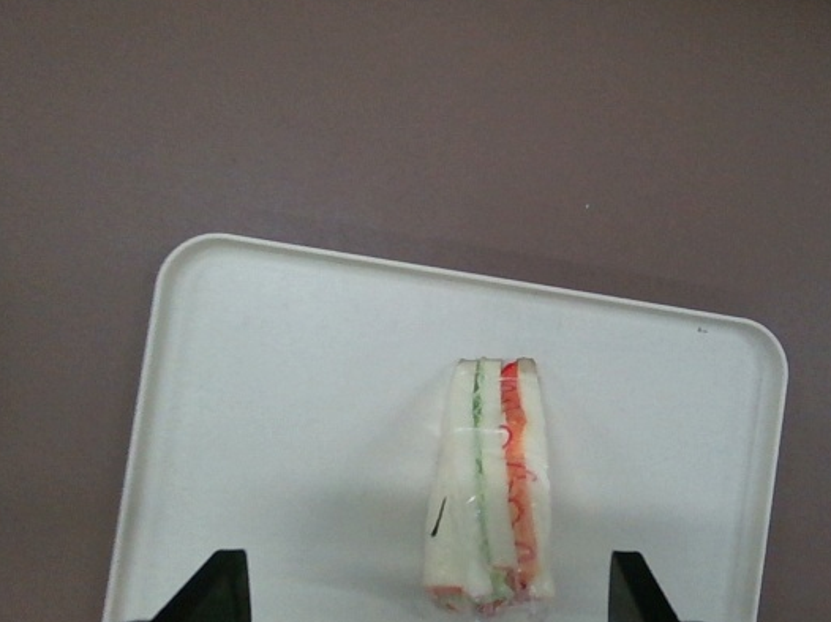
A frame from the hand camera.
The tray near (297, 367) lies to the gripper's left.
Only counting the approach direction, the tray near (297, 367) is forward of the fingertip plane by 19.6 cm.
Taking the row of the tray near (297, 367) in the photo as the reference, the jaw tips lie below it.
